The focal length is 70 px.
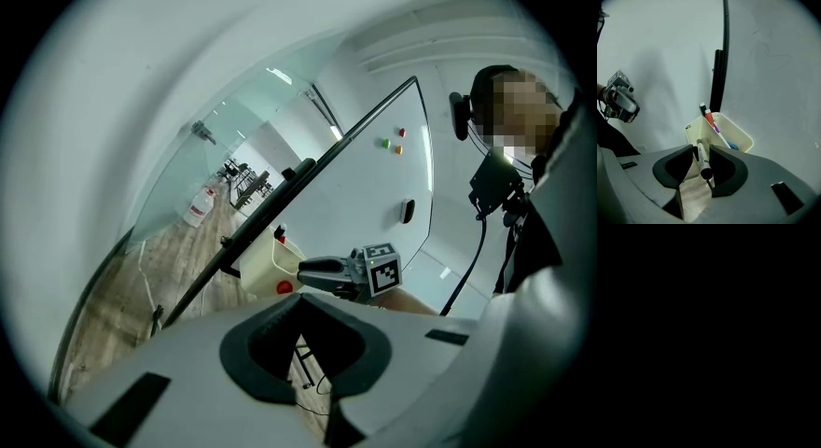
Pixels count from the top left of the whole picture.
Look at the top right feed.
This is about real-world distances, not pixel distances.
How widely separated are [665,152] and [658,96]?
53.6 cm

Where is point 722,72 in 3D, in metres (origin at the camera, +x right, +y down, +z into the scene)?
(0.033, -0.093, 0.144)

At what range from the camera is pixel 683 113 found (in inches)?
24.14

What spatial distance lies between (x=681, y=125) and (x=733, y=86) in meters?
0.66

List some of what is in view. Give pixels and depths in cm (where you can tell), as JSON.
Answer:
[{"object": "marker", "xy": [703, 162]}, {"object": "board", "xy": [772, 65]}, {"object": "black post", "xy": [718, 83], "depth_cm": 15.8}, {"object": "bin", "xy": [738, 129], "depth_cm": 13.6}]

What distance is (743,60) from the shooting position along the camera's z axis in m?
0.10

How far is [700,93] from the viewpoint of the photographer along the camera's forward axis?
2.009ft

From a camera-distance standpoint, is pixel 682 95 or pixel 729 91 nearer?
pixel 729 91

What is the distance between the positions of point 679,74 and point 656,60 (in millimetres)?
210

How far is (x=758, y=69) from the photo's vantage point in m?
0.08

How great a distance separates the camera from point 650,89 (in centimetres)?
37.5

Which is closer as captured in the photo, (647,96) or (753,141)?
(753,141)

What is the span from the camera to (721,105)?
17.7cm

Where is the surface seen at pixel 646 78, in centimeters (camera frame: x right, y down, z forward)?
(-44.7, -24.6, 33.0)

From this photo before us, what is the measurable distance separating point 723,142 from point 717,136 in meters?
0.02

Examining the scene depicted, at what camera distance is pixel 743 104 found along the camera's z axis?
11.9 cm

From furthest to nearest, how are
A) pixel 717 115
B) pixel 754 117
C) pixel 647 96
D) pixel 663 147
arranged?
pixel 663 147, pixel 647 96, pixel 717 115, pixel 754 117

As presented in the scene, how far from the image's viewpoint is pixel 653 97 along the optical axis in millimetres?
414
